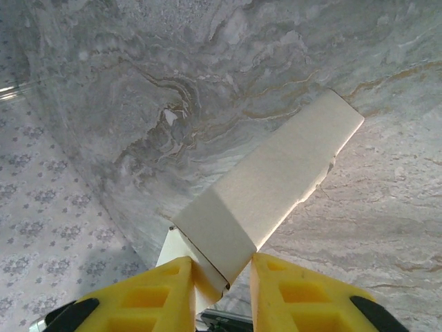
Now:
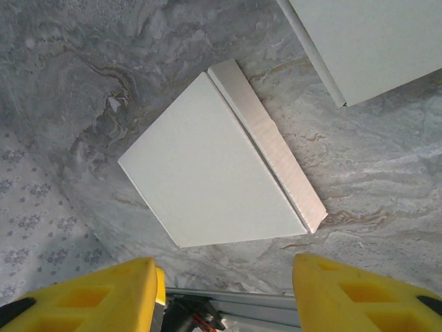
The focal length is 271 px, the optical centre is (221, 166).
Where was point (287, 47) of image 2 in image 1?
[424, 46]
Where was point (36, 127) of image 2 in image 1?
[82, 139]
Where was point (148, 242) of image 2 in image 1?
hidden
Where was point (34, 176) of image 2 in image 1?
[76, 186]
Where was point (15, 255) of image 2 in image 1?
[57, 266]
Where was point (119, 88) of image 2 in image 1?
[177, 100]
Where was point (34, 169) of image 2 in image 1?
[76, 180]
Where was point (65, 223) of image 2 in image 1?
[104, 234]
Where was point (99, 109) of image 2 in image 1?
[152, 122]
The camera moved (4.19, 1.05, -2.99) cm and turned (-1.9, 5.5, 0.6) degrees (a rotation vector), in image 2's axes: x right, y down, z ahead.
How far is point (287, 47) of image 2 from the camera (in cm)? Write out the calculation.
In image 1: (424, 46)
Lens distortion: small
Without the rotation = (424, 46) rotated by (1.9, -5.5, -0.6) degrees = (387, 41)
Shift in x = 387 − 287 = 100 px
Pixels from centre = 387 − 221 = 166 px
Depth = (focal length × move right − pixels from centre × move ahead) / shift = (271 × 4.19 − 166 × (-2.99)) / 100 = (1135.49 − (-496.34)) / 100 = 1631.83 / 100 = 16.3 cm
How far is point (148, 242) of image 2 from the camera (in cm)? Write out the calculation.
In image 1: hidden, so can't triangulate
Depth ≈ 49.2 cm
